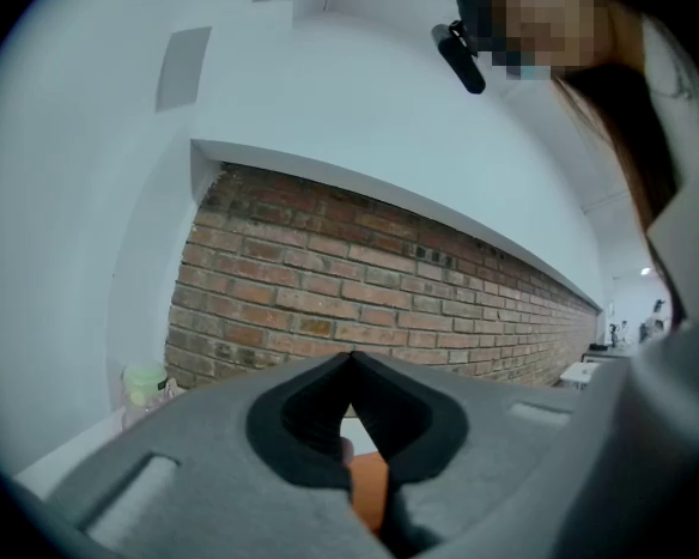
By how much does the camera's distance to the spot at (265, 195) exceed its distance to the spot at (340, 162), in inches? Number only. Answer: 3
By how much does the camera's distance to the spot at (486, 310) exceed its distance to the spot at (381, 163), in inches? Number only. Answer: 10
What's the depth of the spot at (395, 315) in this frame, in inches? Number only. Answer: 22
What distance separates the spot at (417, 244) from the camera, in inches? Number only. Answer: 24
